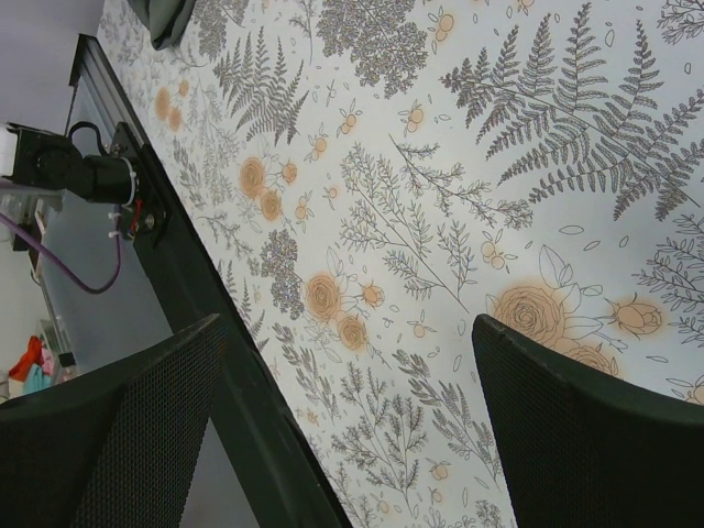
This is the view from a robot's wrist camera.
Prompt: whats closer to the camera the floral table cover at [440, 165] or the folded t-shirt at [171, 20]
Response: the floral table cover

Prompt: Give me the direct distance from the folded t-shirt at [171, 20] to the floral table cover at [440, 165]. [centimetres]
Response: roughly 40.2 centimetres

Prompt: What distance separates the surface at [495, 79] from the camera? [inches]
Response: roughly 10.2 inches

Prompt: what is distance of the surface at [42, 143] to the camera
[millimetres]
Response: roughly 472 millimetres

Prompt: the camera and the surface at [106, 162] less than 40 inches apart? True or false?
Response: true

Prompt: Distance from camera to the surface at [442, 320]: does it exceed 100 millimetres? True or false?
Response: true

